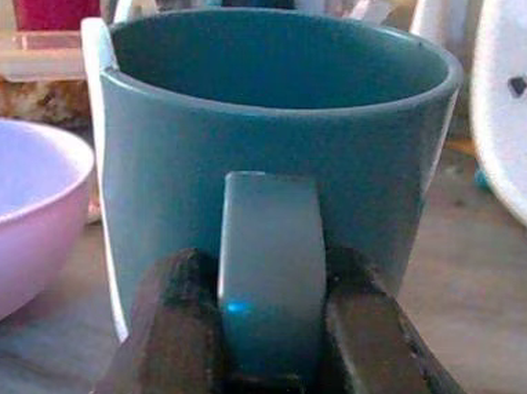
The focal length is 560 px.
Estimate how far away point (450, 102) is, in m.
0.109
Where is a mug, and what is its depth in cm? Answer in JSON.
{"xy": [268, 137], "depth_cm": 8.8}
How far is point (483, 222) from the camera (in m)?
0.352
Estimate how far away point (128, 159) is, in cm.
10.6
